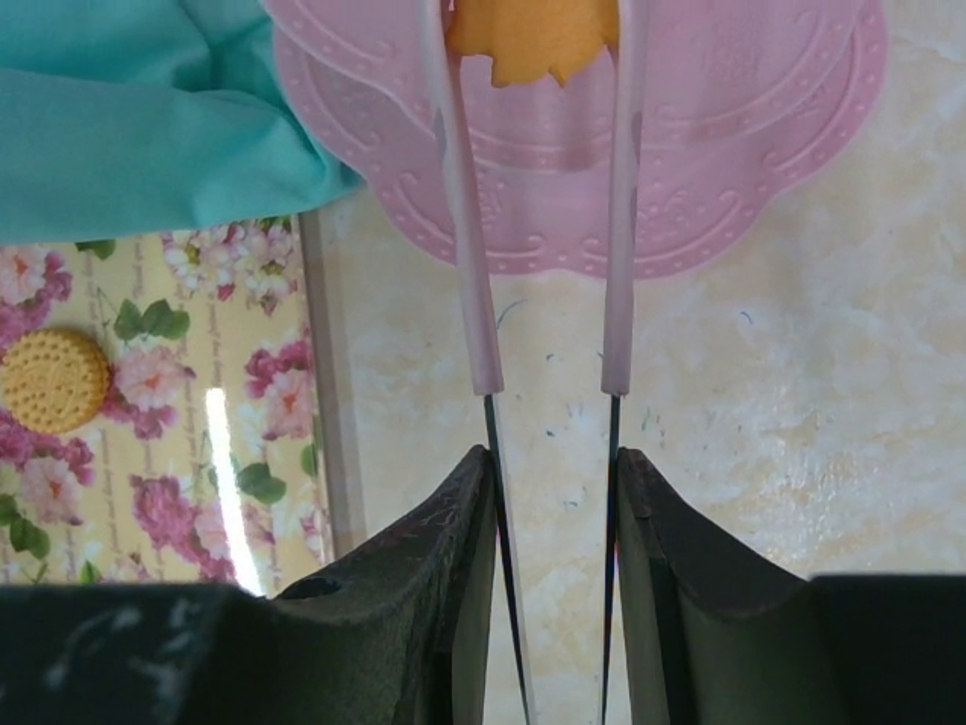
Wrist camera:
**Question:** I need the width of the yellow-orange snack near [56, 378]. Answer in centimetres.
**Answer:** 4.8 centimetres.

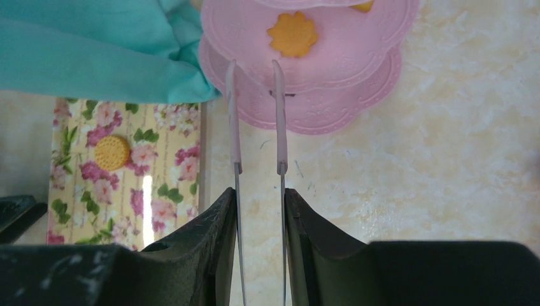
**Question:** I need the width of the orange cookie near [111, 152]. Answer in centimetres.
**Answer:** 5.0 centimetres.

